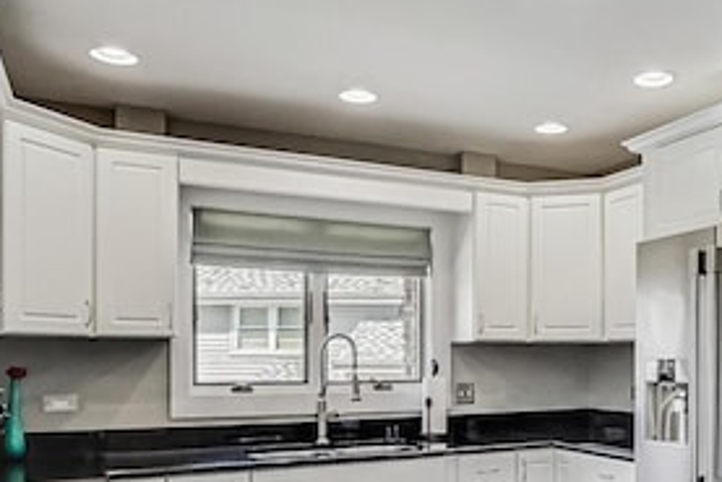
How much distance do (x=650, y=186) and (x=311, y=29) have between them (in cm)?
141

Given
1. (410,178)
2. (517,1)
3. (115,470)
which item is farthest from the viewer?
(410,178)

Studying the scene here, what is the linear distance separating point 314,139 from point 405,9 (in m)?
1.65

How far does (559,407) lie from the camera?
4.59 meters

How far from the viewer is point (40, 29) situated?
125 inches

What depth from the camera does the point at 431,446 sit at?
3858 mm

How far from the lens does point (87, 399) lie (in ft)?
12.5

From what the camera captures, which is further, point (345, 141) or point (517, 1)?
point (345, 141)

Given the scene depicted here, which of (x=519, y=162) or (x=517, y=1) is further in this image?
(x=519, y=162)

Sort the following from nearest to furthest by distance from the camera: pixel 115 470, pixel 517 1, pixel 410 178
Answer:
pixel 517 1
pixel 115 470
pixel 410 178

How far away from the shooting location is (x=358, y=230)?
432 centimetres

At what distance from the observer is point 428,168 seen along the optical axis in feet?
14.9

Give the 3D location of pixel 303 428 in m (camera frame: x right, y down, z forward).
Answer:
(-0.27, 0.92, 4.10)

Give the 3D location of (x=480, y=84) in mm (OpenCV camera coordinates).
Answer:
(500, -624, 3473)

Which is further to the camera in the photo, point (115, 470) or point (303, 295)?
point (303, 295)

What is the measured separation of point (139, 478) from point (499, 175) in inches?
96.9

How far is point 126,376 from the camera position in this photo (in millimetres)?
3886

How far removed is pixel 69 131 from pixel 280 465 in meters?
1.55

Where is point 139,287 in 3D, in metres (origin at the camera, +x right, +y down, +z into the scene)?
(-0.89, 0.21, 3.67)

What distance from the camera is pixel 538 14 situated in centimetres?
277

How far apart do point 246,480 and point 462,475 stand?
3.21 feet

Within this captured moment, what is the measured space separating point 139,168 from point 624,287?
2246 mm

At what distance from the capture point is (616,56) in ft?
10.1
